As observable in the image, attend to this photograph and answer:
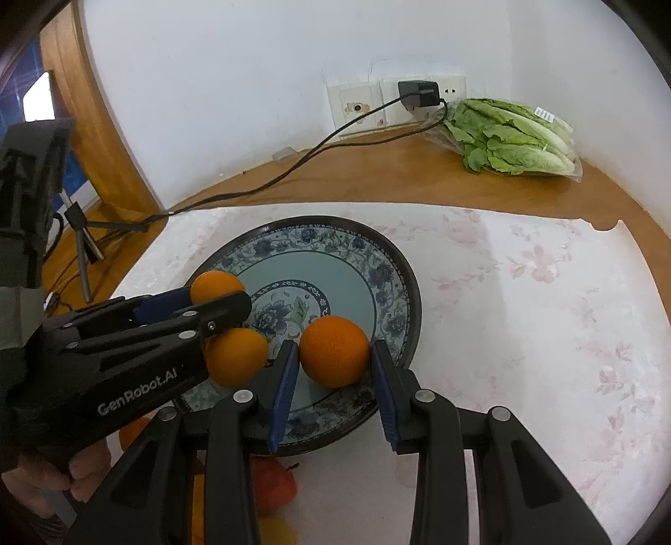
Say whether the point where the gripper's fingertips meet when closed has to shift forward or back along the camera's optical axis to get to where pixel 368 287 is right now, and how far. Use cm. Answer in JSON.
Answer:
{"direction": "forward", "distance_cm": 3.6}

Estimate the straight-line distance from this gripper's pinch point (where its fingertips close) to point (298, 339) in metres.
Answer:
0.034

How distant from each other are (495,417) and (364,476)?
0.238ft

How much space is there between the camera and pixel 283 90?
1.004 ft

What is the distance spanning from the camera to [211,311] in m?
0.119

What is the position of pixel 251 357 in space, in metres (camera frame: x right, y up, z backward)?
(-0.045, -0.040, -0.125)

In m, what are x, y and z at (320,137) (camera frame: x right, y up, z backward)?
(-0.029, 0.235, -0.375)

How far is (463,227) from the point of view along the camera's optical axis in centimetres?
19.3

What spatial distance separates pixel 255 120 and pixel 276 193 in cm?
15.2

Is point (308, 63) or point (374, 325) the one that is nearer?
point (374, 325)

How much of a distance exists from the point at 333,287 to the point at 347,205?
0.355 ft

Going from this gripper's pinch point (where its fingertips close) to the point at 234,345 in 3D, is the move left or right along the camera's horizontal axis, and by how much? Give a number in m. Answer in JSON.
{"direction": "left", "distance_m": 0.055}

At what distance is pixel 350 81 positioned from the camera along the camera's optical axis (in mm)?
317

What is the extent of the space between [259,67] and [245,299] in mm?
351

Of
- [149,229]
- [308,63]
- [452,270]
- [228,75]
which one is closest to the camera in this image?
[452,270]

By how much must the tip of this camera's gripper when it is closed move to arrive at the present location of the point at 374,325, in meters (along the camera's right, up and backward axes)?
(0.020, 0.011, -0.018)

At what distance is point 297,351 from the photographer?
117mm

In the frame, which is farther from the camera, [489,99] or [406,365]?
[489,99]

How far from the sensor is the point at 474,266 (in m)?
0.166

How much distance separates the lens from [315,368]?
111 mm

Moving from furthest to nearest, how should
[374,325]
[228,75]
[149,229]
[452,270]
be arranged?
[149,229], [228,75], [452,270], [374,325]

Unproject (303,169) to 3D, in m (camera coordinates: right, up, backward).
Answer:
(-0.047, 0.153, -0.328)

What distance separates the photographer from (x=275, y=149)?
14.58 inches

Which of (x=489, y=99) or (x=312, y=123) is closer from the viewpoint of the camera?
(x=489, y=99)

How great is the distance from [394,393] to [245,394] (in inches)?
1.96

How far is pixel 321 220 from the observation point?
0.662 ft

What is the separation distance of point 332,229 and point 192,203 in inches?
11.45
